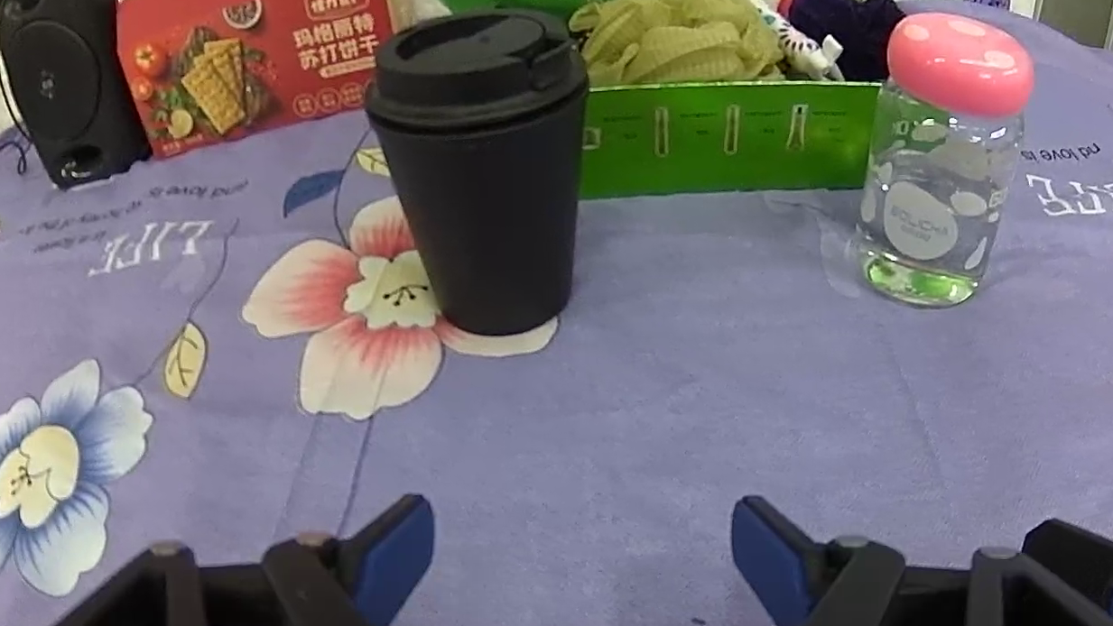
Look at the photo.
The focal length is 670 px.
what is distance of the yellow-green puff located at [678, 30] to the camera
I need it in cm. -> roughly 31 centimeters
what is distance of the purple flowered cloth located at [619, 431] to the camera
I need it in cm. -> roughly 25 centimeters
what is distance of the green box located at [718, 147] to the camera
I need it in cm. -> roughly 35 centimeters
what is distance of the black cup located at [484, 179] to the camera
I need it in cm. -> roughly 23 centimeters
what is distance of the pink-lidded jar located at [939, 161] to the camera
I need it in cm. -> roughly 25 centimeters
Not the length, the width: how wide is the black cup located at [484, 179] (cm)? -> roughly 7 centimeters
